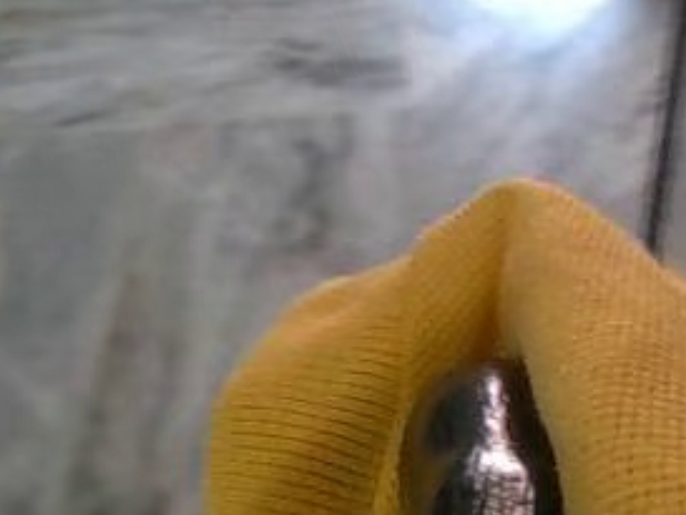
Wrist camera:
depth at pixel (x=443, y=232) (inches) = 4.4
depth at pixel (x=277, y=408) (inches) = 4.1
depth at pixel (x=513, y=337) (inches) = 3.7
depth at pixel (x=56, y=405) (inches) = 40.4
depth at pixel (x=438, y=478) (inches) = 2.7
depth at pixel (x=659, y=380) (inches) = 2.7
